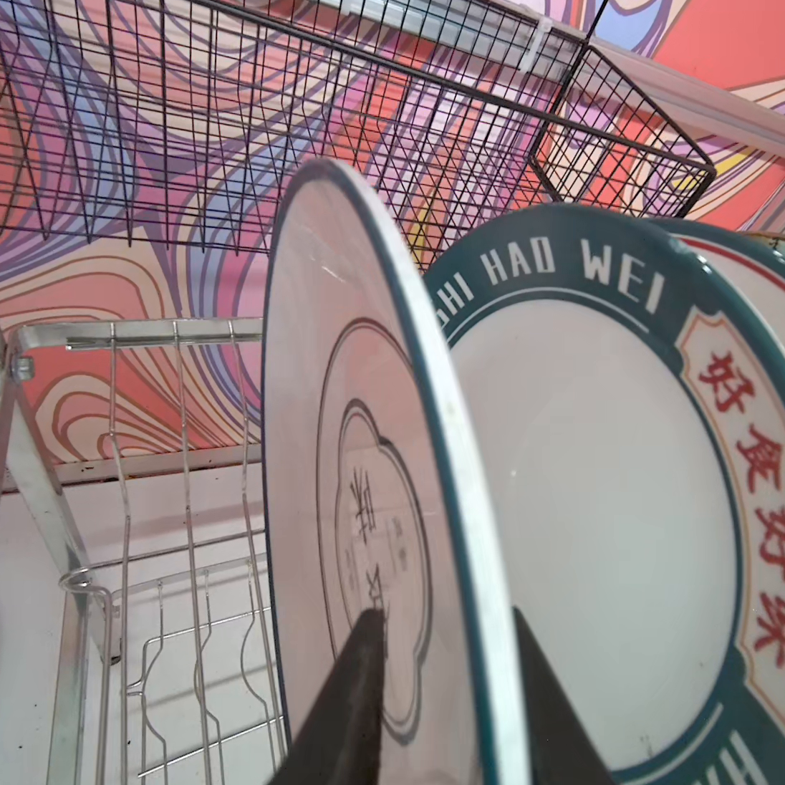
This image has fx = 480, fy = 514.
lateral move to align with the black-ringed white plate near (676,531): 6.7cm right
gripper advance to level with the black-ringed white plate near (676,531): 3.8cm
